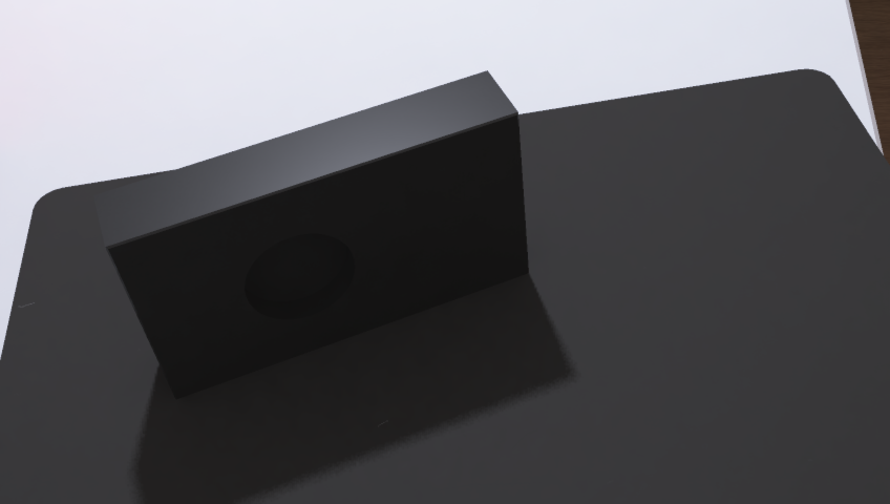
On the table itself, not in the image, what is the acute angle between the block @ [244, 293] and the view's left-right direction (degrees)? 21
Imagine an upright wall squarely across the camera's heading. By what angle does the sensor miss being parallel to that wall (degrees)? 45
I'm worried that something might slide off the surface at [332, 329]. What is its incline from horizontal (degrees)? 90
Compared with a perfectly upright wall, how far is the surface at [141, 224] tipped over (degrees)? 90
